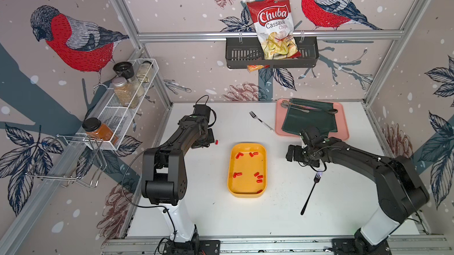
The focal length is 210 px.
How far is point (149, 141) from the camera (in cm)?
111.3
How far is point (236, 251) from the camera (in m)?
0.758
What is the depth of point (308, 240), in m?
0.779
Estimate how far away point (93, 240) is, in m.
0.727
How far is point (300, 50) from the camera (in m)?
0.962
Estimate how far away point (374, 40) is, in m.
1.016
